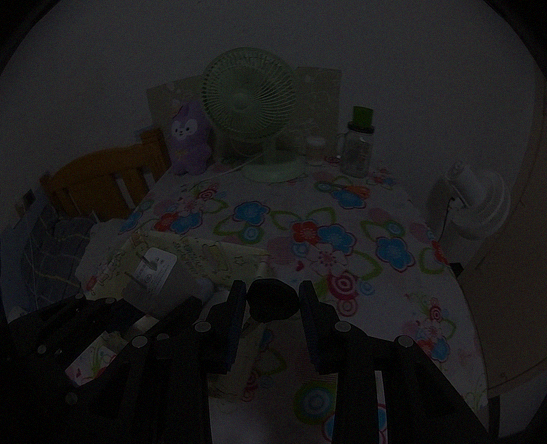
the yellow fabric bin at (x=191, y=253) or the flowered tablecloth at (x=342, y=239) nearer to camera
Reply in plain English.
The yellow fabric bin, it seems.

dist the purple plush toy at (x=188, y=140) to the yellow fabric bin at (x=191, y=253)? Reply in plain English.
Approximately 0.408 meters.

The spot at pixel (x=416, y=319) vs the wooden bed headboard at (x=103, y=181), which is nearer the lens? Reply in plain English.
The spot at pixel (x=416, y=319) is nearer.

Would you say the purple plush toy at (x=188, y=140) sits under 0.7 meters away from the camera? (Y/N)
Y

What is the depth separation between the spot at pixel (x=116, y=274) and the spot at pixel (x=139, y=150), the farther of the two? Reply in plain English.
Just about 0.361 meters.

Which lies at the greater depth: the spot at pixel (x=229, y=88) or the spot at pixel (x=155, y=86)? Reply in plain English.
Farther: the spot at pixel (x=155, y=86)

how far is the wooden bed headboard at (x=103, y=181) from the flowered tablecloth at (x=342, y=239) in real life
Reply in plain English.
About 0.922 meters.

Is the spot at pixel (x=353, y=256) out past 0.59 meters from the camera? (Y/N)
N

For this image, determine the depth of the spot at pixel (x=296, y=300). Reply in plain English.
About 0.113 meters.

